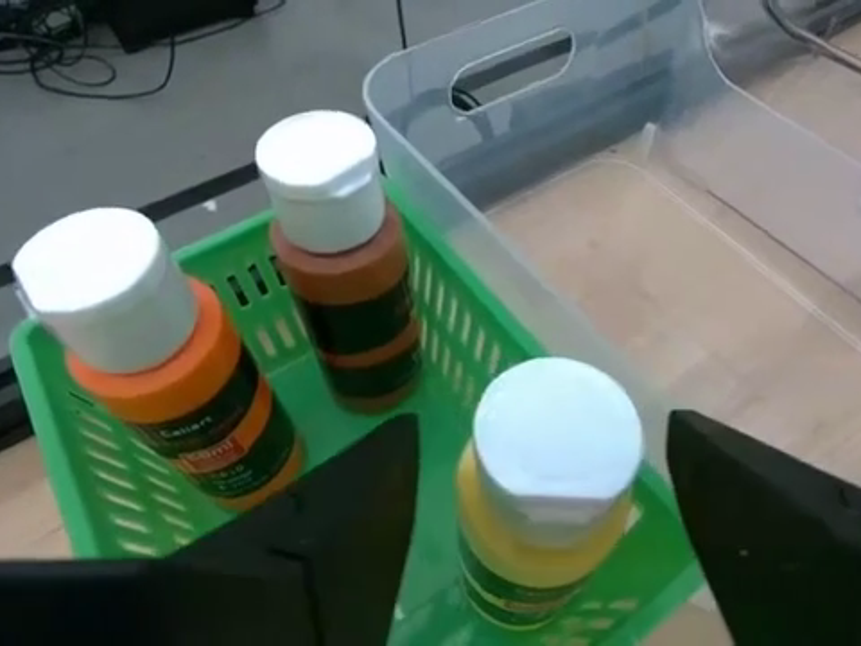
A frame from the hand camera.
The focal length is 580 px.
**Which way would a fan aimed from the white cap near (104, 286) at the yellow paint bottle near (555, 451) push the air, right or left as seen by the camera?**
right

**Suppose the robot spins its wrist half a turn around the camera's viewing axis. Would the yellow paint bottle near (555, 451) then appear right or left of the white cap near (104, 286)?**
left

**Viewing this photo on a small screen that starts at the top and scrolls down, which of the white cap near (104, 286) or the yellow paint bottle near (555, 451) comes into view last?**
the yellow paint bottle

